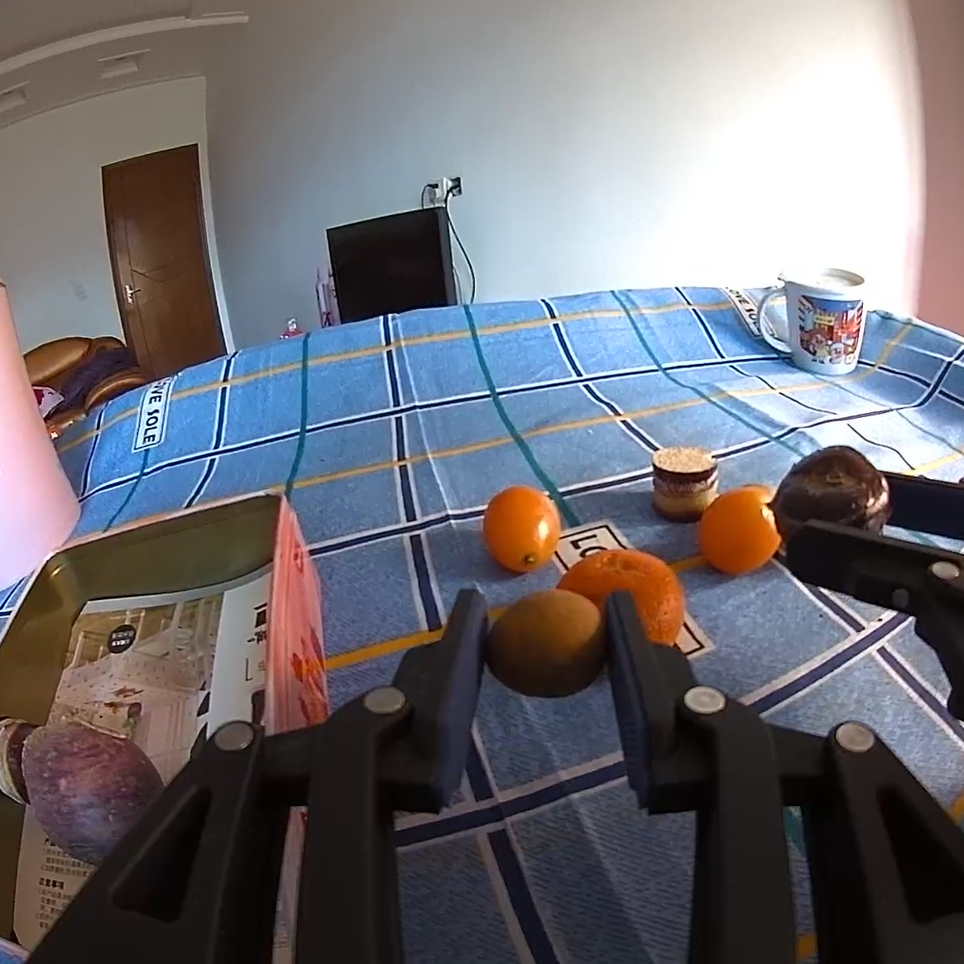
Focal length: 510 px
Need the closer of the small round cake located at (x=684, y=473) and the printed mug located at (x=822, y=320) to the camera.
The small round cake is nearer the lens.
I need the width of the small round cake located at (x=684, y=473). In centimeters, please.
Just about 3.2 cm.
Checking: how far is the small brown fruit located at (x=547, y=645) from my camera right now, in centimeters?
Roughly 10.3 cm.
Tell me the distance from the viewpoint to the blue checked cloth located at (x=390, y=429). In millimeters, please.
It's roughly 363 mm from the lens.
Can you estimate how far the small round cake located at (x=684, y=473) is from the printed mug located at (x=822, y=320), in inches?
~12.1 in
